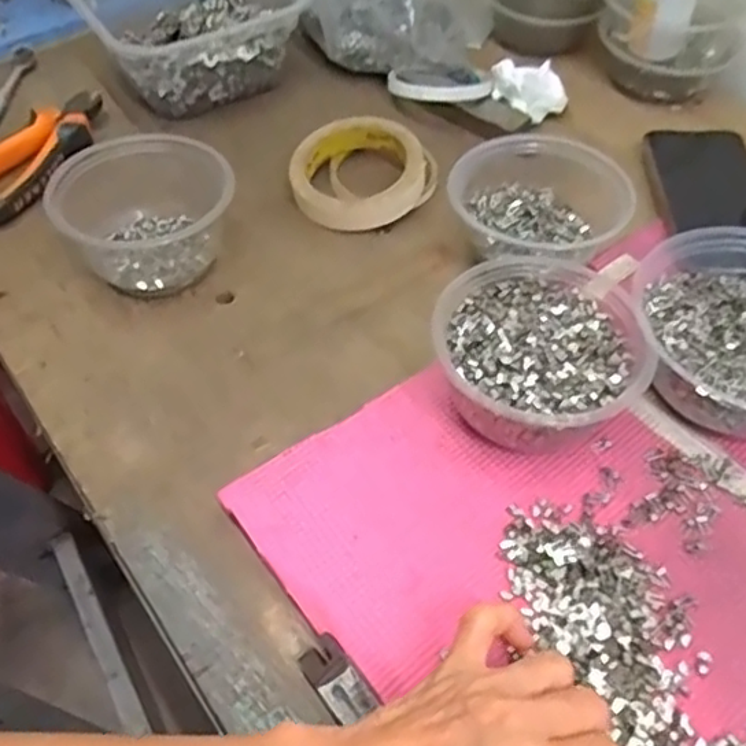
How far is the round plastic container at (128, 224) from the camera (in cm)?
52.5
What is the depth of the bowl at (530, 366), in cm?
44.2
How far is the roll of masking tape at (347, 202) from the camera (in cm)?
58.0
